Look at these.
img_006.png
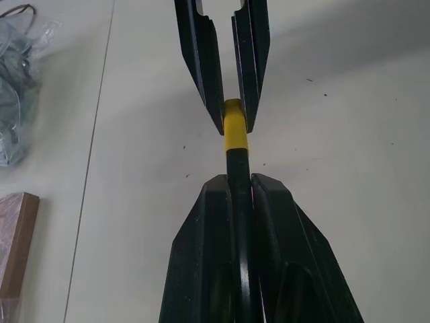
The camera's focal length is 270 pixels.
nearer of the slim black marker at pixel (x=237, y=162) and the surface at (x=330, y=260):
surface at (x=330, y=260)
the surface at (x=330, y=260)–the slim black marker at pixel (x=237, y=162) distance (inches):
2.0
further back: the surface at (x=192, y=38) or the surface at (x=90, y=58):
surface at (x=90, y=58)
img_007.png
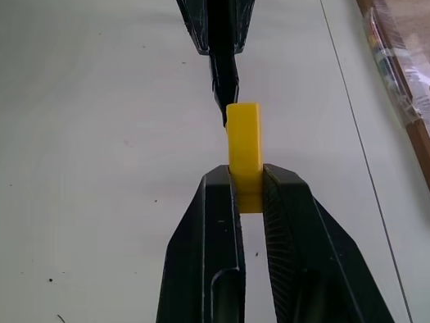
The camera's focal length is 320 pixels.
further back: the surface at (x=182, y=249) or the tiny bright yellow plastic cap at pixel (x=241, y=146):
tiny bright yellow plastic cap at pixel (x=241, y=146)
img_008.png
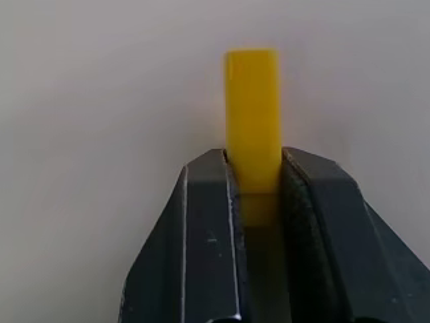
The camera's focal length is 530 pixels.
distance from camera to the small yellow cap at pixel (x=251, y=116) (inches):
3.6
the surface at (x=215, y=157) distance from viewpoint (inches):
3.5
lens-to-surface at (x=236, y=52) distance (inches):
3.7
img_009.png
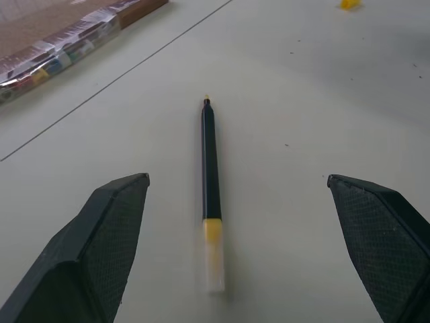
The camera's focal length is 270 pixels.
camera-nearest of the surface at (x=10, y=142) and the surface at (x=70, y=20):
surface at (x=10, y=142)
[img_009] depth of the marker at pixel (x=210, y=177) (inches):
6.4
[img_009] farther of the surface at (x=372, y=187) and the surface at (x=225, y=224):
surface at (x=225, y=224)
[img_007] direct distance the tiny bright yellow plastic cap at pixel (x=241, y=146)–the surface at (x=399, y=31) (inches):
14.6
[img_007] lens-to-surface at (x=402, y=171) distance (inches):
11.4
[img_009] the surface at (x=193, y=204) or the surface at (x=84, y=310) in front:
surface at (x=84, y=310)
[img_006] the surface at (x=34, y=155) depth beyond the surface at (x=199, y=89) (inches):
6.5
